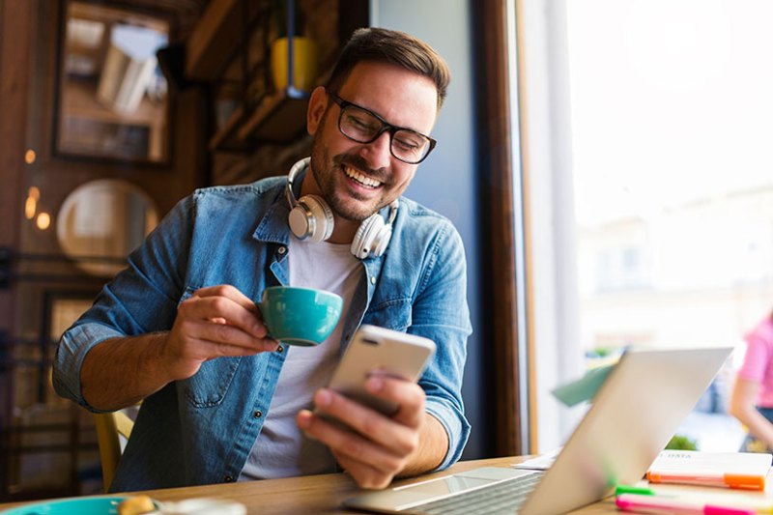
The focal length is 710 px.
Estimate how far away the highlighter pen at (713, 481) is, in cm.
100.0
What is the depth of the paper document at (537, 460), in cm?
119.5
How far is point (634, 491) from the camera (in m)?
0.90
